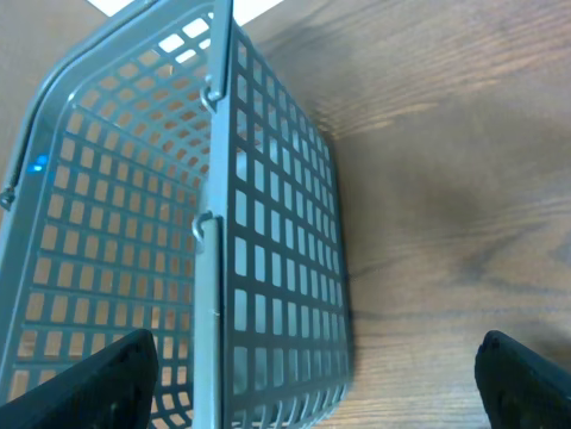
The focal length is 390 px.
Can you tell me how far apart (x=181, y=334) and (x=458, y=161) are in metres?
0.394

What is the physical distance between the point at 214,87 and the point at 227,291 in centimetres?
13.7

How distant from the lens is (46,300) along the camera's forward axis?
15.18 inches

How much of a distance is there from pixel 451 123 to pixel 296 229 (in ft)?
0.853

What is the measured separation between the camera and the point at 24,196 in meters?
0.401

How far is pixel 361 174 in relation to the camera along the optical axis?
1.657ft

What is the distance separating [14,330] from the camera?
1.153 ft

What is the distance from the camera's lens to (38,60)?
0.601m

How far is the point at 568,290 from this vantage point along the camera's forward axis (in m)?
0.341

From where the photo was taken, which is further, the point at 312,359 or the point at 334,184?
the point at 334,184

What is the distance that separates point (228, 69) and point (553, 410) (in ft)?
0.863

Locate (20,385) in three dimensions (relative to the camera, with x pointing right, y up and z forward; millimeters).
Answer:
(-229, -148, 349)

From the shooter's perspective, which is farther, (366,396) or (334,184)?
(334,184)

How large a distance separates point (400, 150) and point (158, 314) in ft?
1.231

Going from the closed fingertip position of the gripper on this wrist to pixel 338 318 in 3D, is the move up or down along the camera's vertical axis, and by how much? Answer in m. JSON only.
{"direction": "down", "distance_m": 0.069}

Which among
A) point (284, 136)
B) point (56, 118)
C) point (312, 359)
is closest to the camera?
point (312, 359)

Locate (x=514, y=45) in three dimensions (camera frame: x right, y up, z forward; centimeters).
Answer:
(27.3, 20.1, 43.8)

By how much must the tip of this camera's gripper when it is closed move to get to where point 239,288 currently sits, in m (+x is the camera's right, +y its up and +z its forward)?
(-0.032, -0.009, 0.131)

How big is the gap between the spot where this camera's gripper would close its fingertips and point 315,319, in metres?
0.236

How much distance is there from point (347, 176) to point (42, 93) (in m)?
0.366

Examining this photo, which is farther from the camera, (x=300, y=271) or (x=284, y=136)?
(x=284, y=136)

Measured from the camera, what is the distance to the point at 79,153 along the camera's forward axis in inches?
18.19

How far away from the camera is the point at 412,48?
20.39 inches

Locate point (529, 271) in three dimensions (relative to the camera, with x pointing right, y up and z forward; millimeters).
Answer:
(242, -56, 363)

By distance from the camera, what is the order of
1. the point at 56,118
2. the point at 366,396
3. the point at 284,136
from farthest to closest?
the point at 56,118 → the point at 366,396 → the point at 284,136

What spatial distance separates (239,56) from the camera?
1.068 feet

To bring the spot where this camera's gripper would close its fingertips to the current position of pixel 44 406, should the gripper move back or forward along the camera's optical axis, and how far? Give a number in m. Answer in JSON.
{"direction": "back", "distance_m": 0.031}
